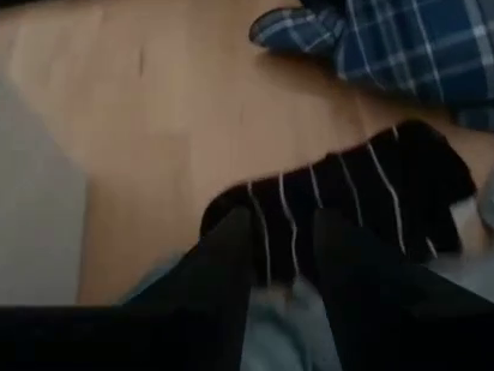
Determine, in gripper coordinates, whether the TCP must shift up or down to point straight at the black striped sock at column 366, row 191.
Shift down.
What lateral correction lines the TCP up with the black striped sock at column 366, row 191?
For the black striped sock at column 366, row 191: 6.2cm right.
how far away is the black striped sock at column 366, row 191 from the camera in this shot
Approximately 24.1cm.
